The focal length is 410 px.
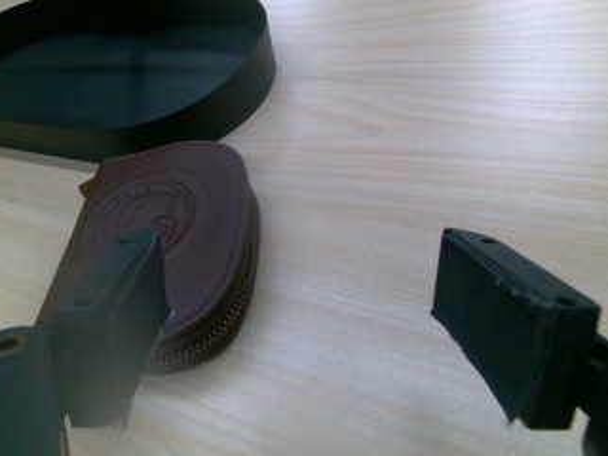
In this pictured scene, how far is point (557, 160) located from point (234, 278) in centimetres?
15.3

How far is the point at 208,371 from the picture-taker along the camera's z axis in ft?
0.517

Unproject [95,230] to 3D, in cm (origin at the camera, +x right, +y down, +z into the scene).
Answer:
(-9.3, 0.1, 17.5)

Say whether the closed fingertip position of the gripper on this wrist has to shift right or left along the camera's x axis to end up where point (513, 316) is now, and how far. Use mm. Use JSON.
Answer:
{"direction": "right", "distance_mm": 39}

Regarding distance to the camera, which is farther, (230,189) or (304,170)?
(304,170)

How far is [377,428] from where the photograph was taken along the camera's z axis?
140 millimetres

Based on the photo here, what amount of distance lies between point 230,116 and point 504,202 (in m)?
0.146

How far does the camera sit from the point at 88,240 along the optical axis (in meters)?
0.173

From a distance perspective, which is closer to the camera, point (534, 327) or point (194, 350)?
point (534, 327)

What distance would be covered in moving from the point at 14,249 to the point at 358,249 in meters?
0.183

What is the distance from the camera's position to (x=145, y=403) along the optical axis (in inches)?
6.01

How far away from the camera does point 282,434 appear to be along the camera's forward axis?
0.142m

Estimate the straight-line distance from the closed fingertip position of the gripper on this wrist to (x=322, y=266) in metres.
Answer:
0.067

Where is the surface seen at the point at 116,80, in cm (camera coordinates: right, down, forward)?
(-13.8, -10.9, 29.1)

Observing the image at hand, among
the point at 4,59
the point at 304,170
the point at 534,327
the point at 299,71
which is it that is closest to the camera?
the point at 534,327

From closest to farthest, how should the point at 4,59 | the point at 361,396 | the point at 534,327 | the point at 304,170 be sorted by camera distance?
the point at 534,327
the point at 361,396
the point at 304,170
the point at 4,59

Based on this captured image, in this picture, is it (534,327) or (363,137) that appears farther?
(363,137)

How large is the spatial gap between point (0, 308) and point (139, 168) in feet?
0.320

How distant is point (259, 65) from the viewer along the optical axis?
0.782ft

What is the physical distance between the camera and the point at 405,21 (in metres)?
0.279

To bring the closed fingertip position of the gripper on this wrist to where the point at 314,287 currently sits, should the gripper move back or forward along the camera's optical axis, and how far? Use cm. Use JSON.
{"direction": "forward", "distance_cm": 6.1}

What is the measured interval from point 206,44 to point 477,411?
0.925 feet

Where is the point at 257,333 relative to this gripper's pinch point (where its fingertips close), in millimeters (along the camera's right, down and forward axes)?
(-16, 34, 52)

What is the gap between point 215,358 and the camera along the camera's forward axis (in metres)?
0.160

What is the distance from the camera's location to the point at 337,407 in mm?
145

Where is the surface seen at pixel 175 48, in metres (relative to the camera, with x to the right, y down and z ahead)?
(-0.097, -0.136, 0.304)

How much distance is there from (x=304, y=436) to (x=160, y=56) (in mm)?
278
